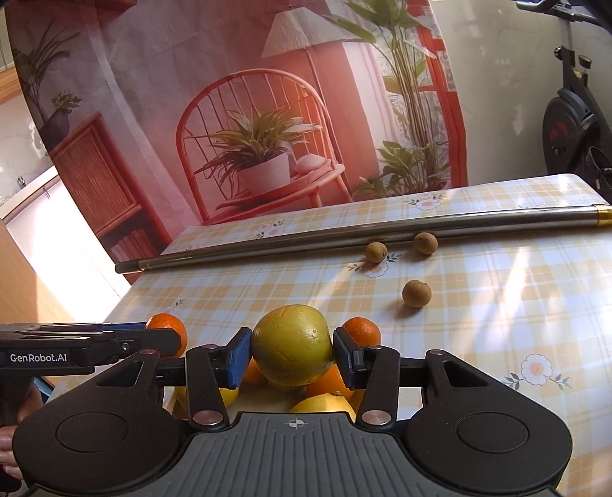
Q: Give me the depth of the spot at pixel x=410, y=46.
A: Roughly 23.7 inches from the viewpoint.
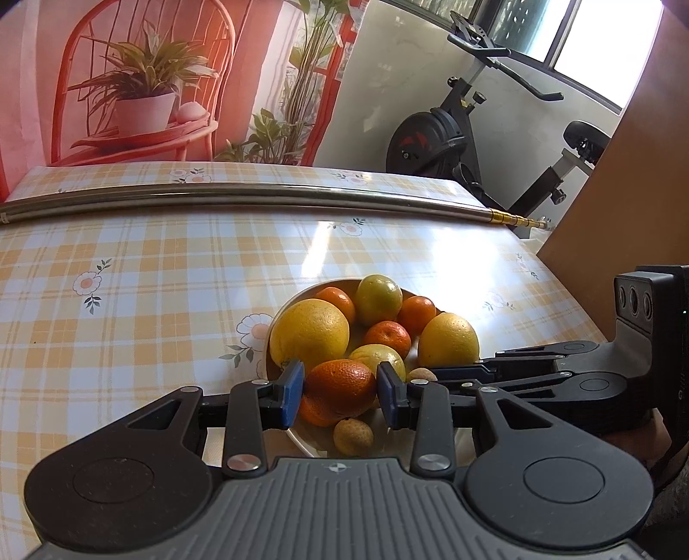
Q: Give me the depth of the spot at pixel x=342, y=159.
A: Roughly 61.0 inches from the viewpoint.
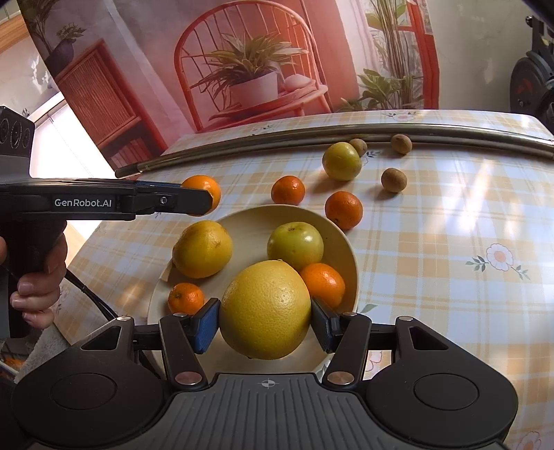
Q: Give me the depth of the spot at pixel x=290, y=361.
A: Roughly 6.9 inches from the viewpoint.
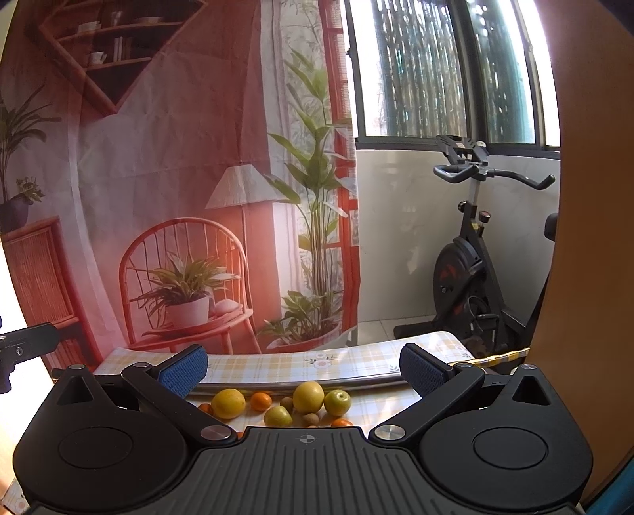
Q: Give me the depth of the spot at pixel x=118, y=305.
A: Roughly 28.4 inches from the viewpoint.
